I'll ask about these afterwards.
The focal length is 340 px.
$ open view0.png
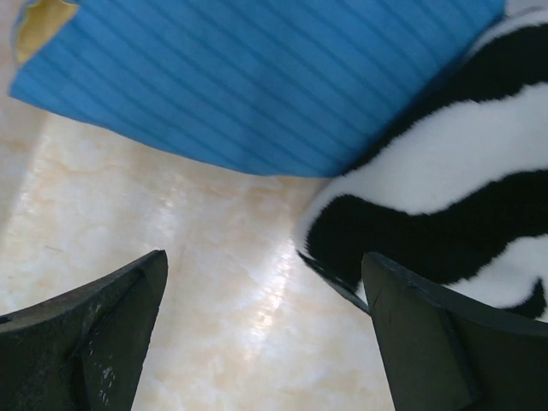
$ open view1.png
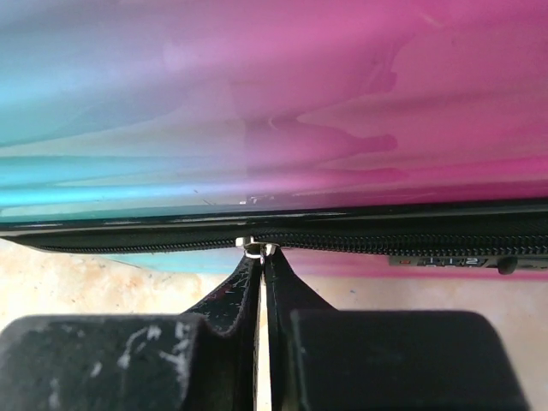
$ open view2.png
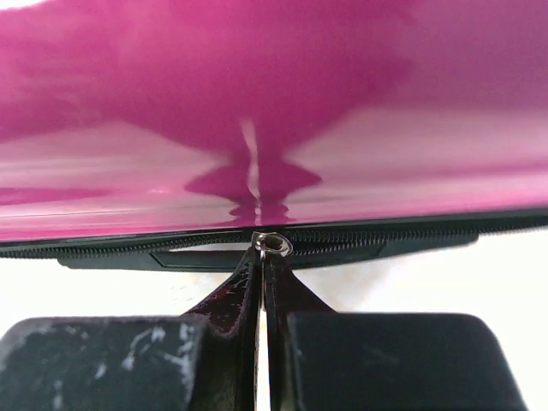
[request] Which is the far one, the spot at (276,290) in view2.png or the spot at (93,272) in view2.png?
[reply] The spot at (93,272) in view2.png
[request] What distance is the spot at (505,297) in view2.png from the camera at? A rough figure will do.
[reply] 10 inches
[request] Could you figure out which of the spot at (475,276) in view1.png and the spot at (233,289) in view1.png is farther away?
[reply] The spot at (475,276) in view1.png
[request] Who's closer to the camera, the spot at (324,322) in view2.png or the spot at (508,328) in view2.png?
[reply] The spot at (324,322) in view2.png
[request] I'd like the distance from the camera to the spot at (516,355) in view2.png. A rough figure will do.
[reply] 10 inches
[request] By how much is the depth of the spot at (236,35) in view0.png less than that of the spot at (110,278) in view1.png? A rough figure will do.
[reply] 5 inches
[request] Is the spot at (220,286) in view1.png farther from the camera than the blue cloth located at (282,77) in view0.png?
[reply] No
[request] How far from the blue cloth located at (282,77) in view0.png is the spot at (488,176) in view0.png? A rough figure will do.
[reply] 5 inches
